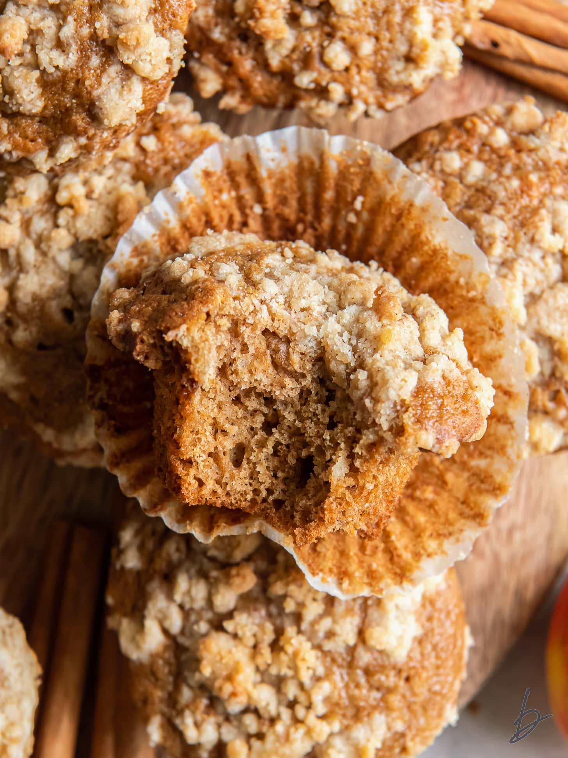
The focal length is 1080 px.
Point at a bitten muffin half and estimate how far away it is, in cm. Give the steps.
Position in the image: (293, 381)
Edge pixels: (108, 323), (481, 436)
Span in pixels = sqrt((481 - 108)^2 + (436 - 323)^2) = 390 px
Actual span: about 6.8 cm
Depth = focal length * actual span / span in pixels = 1080 * 6.8 / 390 = 18.8 cm
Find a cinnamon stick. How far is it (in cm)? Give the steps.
Position in the image: (49, 591)
Edge pixels: (45, 675), (61, 521)
Span in pixels = sqrt((61 - 45)^2 + (675 - 521)^2) = 155 px
Actual span: about 3.7 cm
Depth = focal length * actual span / span in pixels = 1080 * 3.7 / 155 = 25.8 cm
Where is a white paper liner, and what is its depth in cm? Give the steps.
Position in the image: (457, 278)
Edge pixels: (237, 138), (441, 570)
Span in pixels = sqrt((441 - 237)^2 + (570 - 138)^2) = 478 px
Actual span: about 9.4 cm
Depth = focal length * actual span / span in pixels = 1080 * 9.4 / 478 = 21.2 cm
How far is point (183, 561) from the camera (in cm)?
22.6
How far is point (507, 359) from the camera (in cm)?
20.8
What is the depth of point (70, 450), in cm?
23.3
